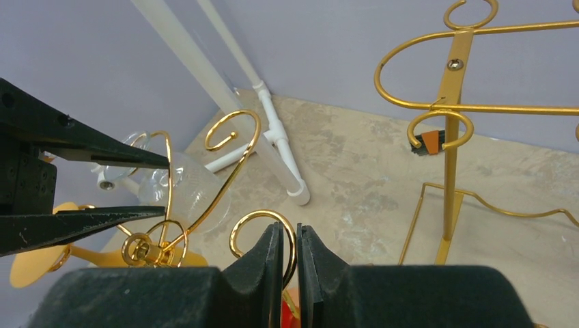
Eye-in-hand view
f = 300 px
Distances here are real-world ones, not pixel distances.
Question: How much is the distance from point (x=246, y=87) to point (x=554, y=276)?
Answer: 780 mm.

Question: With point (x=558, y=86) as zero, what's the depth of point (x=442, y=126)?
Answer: 168 mm.

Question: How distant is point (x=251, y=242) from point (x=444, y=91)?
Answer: 470 mm.

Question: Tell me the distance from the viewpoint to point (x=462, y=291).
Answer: 32 mm.

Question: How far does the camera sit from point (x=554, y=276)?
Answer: 371 mm.

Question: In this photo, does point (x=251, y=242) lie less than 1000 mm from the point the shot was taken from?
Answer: Yep.

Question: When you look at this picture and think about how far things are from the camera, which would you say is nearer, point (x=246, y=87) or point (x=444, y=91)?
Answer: Point (x=444, y=91).

